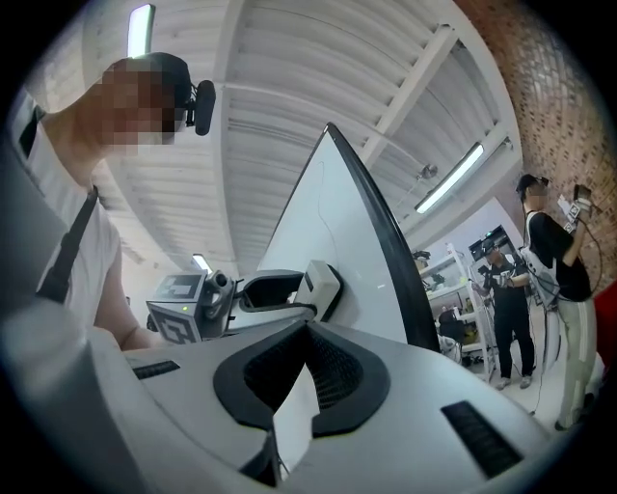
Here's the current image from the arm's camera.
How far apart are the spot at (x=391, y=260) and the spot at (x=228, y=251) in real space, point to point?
3.59 m

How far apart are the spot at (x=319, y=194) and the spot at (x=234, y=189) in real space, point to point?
2.05 m

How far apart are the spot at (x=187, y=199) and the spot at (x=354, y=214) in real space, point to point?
2.74 m

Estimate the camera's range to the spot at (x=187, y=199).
1.94 m

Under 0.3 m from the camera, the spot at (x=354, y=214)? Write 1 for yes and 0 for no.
1

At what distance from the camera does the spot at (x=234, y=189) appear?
1.94 m

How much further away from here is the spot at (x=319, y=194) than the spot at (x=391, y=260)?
0.20 m

